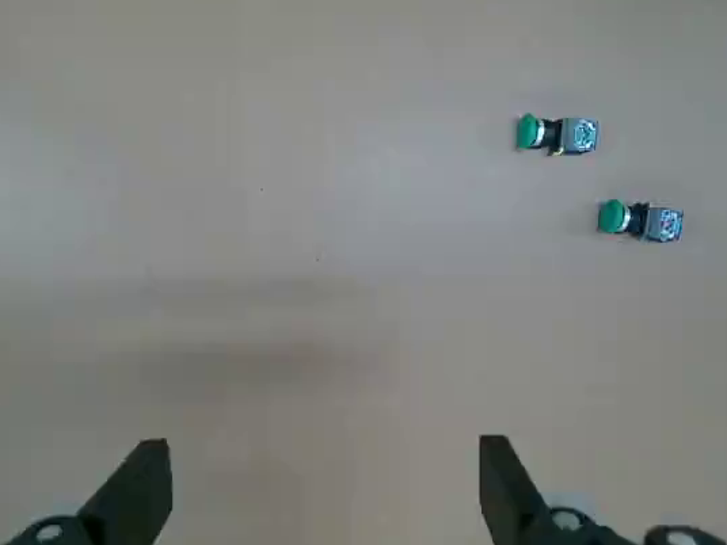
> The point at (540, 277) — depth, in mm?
Approximately 595 millimetres.
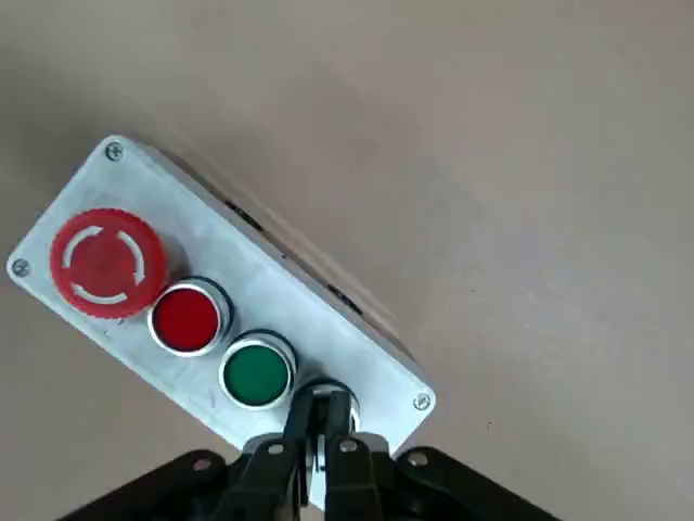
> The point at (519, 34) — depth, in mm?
Approximately 223 millimetres.
